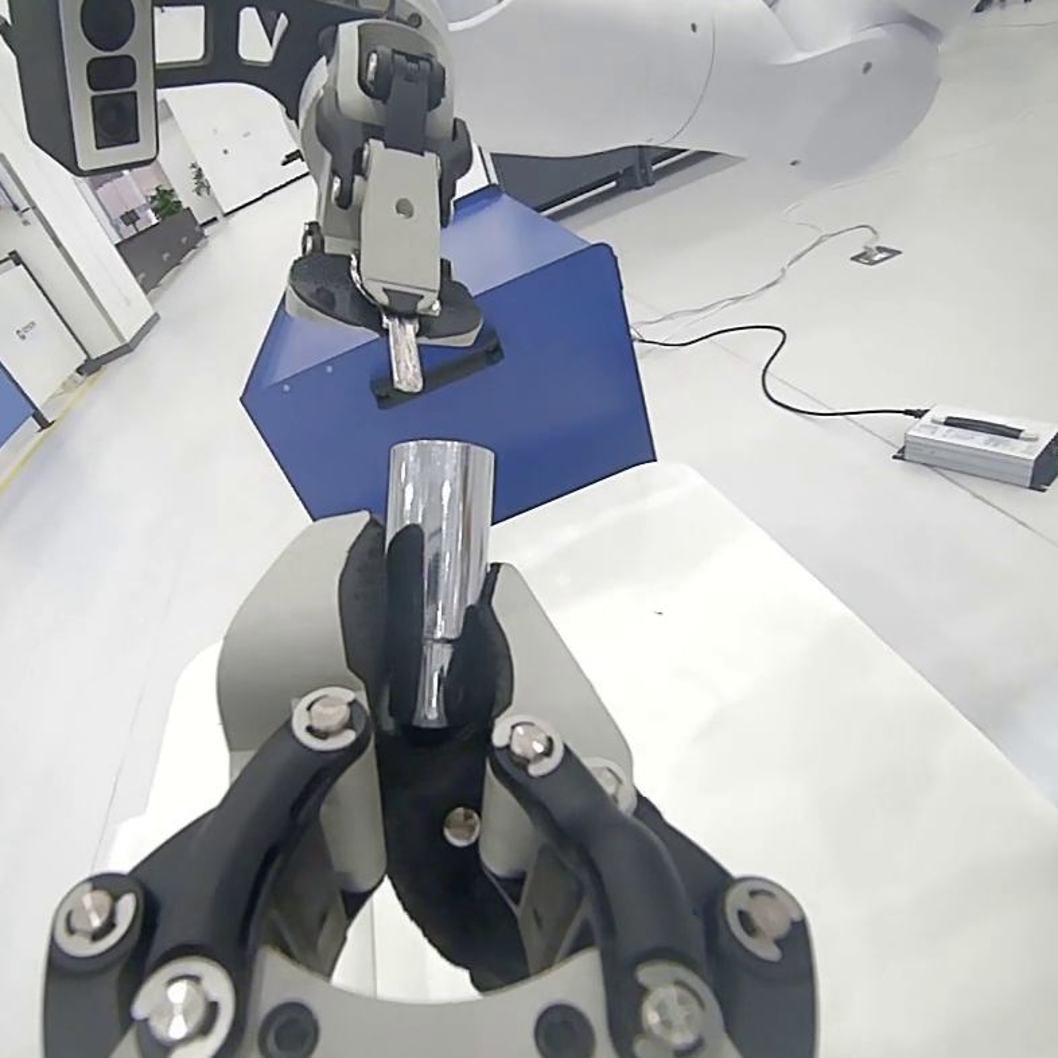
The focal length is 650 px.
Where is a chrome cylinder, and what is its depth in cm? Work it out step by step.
Position in the image: (440, 483)
Edges: (425, 727), (444, 440)
Size in pixels = √((444 − 425)² + (727 − 440)²) = 288 px
Real size ≈ 5.1 cm
Depth = focal length × real size / size in pixels = 650 × 5.1 / 288 = 11.5 cm
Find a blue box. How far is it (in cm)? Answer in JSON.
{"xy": [560, 409], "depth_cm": 70.1}
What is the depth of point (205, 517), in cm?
254.2
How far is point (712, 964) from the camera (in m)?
0.068
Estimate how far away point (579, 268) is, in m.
0.622
